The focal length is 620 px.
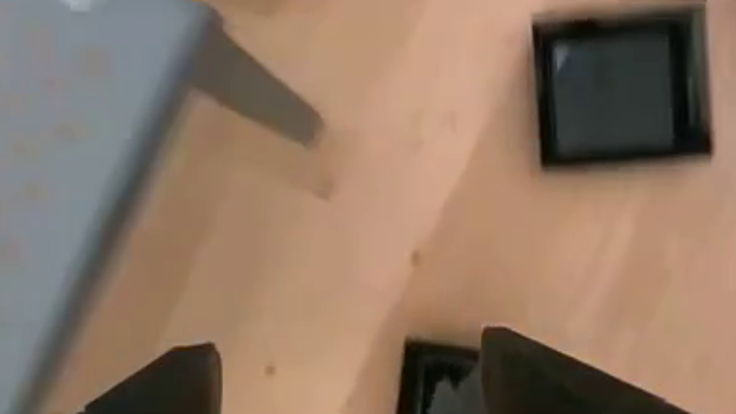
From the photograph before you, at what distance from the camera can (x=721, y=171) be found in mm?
265

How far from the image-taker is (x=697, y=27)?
0.869 ft

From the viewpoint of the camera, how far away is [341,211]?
28.1cm

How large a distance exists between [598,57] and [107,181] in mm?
208

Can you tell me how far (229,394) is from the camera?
0.283m

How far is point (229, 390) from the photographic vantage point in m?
0.283

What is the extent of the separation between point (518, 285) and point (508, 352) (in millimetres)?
181

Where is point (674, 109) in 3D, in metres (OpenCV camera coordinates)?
(0.119, -0.038, 0.262)

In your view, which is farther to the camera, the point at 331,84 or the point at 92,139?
the point at 331,84

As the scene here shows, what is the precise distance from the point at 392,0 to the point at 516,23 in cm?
5.4

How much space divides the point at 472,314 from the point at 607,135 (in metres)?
0.091

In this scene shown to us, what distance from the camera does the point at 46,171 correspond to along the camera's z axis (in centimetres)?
13.4

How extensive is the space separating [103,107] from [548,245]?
0.644 feet

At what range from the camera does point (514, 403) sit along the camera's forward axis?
0.094 m

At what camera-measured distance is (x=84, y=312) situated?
140 mm

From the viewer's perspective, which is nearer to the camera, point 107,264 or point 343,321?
point 107,264

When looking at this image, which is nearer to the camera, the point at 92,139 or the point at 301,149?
the point at 92,139

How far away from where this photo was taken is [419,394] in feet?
0.891

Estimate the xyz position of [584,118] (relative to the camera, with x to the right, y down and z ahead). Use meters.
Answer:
(0.087, -0.035, 0.265)

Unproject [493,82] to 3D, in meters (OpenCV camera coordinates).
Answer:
(0.052, -0.053, 0.277)

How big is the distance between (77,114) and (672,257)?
0.765ft
